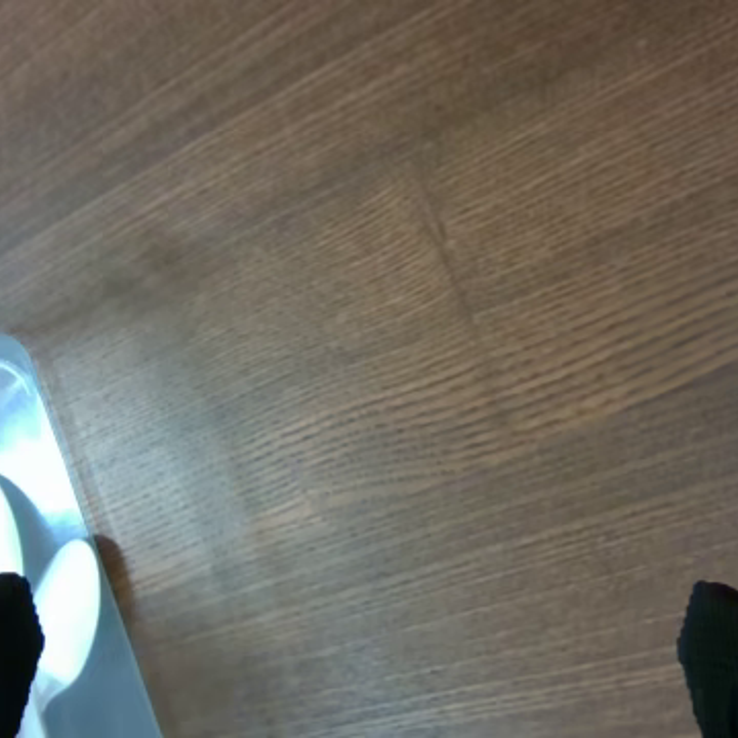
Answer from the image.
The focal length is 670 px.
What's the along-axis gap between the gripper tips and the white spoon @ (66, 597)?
Measured along the approach axis, the fingertips are short of the white spoon @ (66, 597) by 127 mm.
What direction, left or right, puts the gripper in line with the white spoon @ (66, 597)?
The white spoon @ (66, 597) lies to the gripper's left.
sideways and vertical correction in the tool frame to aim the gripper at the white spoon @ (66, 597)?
The in-plane displacement from the gripper axis to the white spoon @ (66, 597) amounts to 116 mm to the left and 120 mm down.
